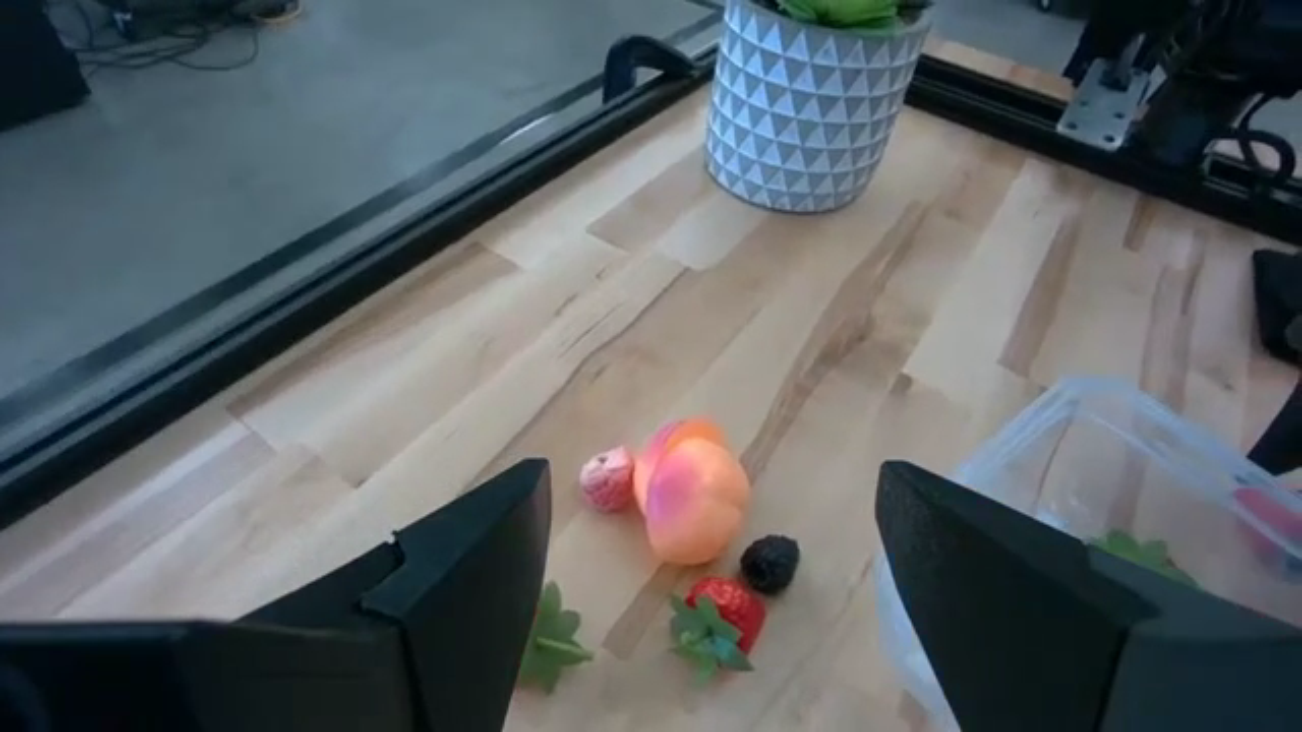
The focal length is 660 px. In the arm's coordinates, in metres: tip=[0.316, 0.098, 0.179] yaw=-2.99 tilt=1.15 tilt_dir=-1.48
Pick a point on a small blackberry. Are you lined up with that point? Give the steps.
Small blackberry: at (772, 562)
Going straight down, the gripper lands: below the picture
Gap right in the picture ~ 0.059 m
Gap up in the picture ~ 0.083 m
Picture right, in the arm's axes = (cos(yaw), sin(yaw)) = (cos(-2.99), sin(-2.99)) = (-0.989, -0.151)
Picture up, in the arm's axes = (-sin(yaw), cos(yaw)) = (0.151, -0.989)
Move = gap right * picture right + gap up * picture up = 0.059 * (-0.989, -0.151) + 0.083 * (0.151, -0.989) = (-0.046, -0.091) m
Target = tip + move = (0.316, 0.098) + (-0.046, -0.091) = (0.270, 0.007) m
Distance to move = sqrt((-0.046)**2 + (-0.091)**2) = 0.102 m
Lined up (within 0.02 m)? 0.102 >= 0.02, so no
